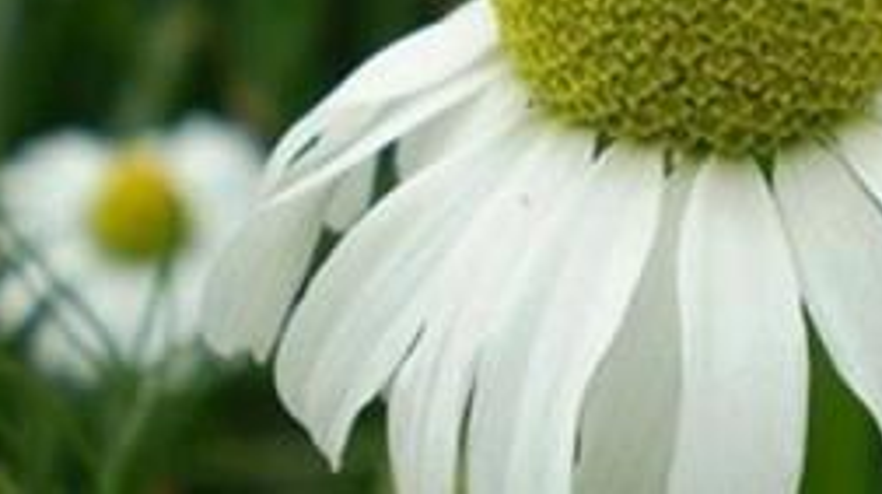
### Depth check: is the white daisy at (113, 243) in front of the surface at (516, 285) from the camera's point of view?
No

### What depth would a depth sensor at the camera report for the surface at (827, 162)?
Approximately 0.259 meters

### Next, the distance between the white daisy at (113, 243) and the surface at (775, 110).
Approximately 0.161 meters

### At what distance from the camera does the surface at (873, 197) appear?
Approximately 0.257 meters

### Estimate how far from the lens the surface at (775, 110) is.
Approximately 0.260 meters

